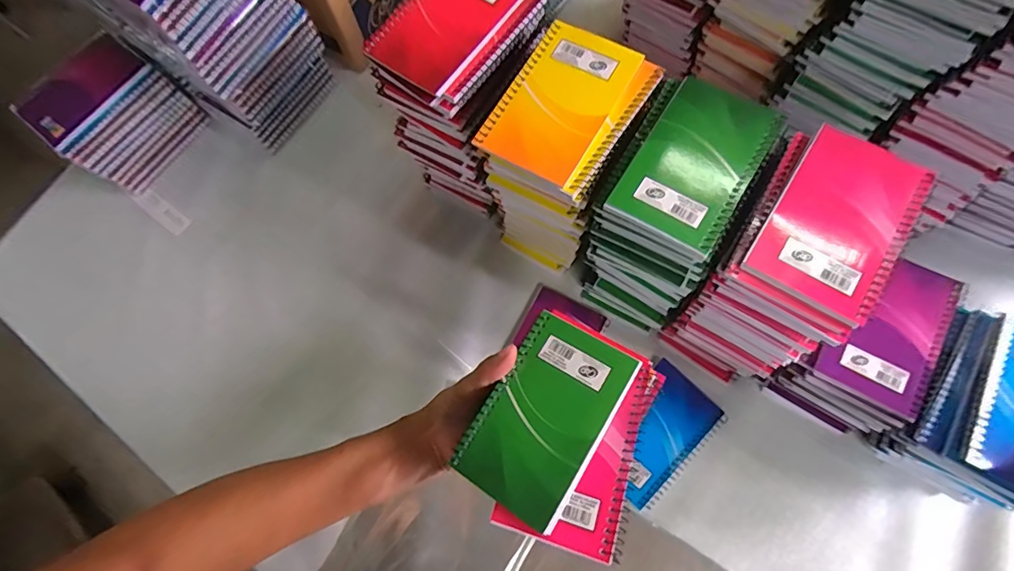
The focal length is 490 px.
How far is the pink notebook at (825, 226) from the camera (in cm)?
34.0
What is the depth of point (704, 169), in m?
0.357
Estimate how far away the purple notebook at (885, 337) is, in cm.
41.7
